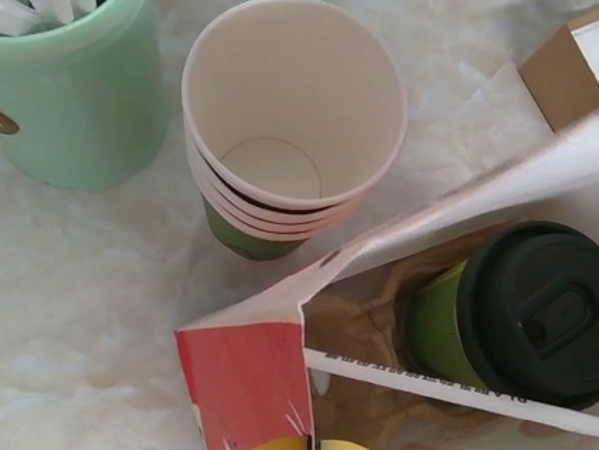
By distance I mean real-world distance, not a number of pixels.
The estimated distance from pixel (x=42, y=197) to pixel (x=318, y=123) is 177 millimeters.
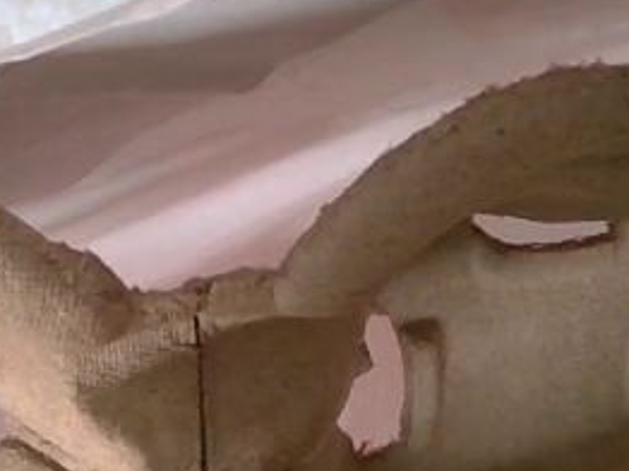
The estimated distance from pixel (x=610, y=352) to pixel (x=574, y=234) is 19 millimeters.
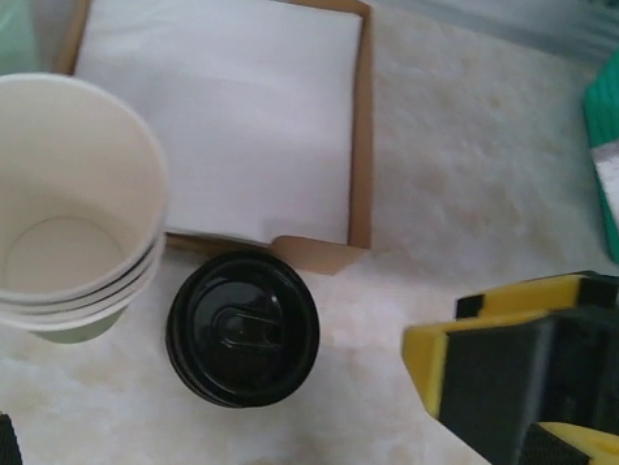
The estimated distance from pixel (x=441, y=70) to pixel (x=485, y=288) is 211 millimeters.
